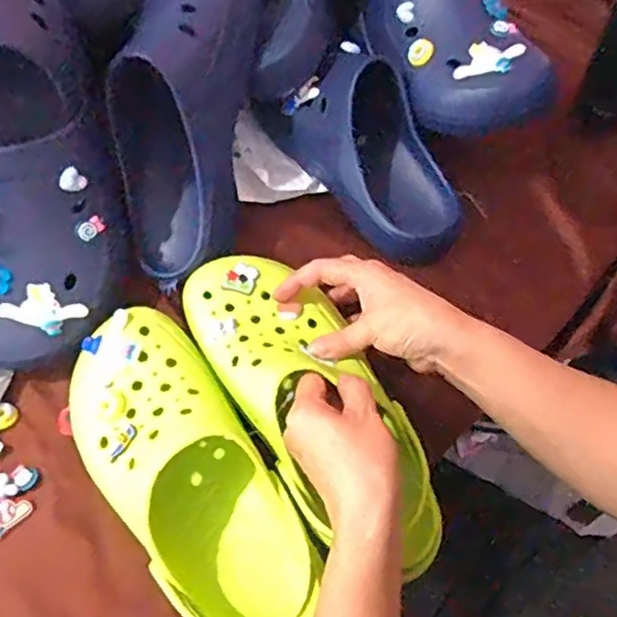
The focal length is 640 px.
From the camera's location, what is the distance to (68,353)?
0.540 metres

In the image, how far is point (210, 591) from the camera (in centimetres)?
45.7

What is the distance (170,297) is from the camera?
1.879 ft

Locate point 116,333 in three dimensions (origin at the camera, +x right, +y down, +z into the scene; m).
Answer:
(-0.147, 0.020, 0.508)

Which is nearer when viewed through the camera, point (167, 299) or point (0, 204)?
point (0, 204)

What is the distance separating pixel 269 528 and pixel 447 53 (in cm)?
43.8

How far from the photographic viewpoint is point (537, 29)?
0.896 meters

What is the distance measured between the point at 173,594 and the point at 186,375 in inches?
6.11

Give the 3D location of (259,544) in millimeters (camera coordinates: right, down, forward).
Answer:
(-35, 170, 461)

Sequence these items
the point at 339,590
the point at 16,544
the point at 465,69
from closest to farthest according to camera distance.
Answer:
the point at 339,590 → the point at 16,544 → the point at 465,69

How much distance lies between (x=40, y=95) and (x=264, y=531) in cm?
38.4

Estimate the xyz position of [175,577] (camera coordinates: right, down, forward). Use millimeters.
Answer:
(-89, 182, 435)

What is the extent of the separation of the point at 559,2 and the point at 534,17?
40mm

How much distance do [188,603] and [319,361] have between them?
0.188 metres

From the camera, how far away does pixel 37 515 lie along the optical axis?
0.507m

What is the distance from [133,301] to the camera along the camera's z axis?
0.557 metres

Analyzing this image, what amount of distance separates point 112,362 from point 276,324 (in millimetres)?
128

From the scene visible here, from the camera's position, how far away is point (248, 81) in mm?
633

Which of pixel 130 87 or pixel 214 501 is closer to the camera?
pixel 214 501

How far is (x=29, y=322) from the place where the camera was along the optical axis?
52.9cm

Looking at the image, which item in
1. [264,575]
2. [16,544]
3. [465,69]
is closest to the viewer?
[264,575]

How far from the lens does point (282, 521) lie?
1.493 feet

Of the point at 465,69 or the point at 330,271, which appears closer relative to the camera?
the point at 330,271
